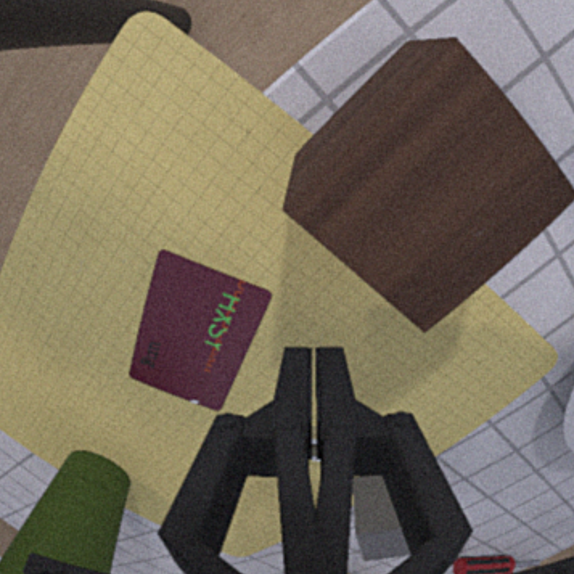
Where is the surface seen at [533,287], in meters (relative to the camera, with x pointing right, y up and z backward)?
(0.116, -0.003, -0.185)

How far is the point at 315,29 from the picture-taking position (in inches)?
32.86

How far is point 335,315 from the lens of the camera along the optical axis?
19.7 cm

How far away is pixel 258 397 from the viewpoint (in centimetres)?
22.7

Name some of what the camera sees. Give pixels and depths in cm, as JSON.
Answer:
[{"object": "screwdriver", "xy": [487, 566], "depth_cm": 32.1}, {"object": "card", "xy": [195, 330], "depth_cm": 20.6}, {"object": "block", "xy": [426, 180], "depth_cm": 10.1}, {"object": "cup", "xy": [71, 518], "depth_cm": 22.2}]

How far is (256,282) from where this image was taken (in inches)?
7.50

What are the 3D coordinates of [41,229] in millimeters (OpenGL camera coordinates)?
(-118, 24, -186)

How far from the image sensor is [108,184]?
0.563 feet

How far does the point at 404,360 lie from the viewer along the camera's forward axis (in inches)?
8.20

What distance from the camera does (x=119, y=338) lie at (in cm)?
21.5

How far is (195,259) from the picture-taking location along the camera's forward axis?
18.7cm
